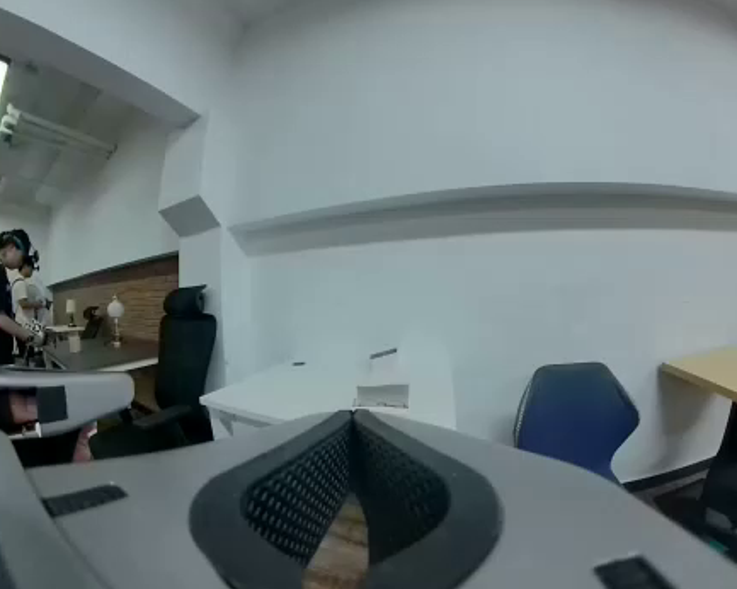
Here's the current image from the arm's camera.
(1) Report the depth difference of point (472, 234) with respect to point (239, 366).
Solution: about -0.254 m
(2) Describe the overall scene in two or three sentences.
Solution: This is a wide-angle view of an indoor room with plain white walls, desks and chairs. Part of a grey and black device fills the foreground, and a blue chair stands to the right. On the left, people stand near a dark desk with lamps, beside a brick-patterned section of wall.
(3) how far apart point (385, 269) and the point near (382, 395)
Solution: about 0.576 m
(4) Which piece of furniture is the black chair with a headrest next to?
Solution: The black chair is next to the dark-topped desk on the left.
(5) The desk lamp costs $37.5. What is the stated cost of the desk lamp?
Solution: The desk lamp costs $37.5.
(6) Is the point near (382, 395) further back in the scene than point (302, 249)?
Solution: no
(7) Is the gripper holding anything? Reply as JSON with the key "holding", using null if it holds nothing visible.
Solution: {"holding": null}
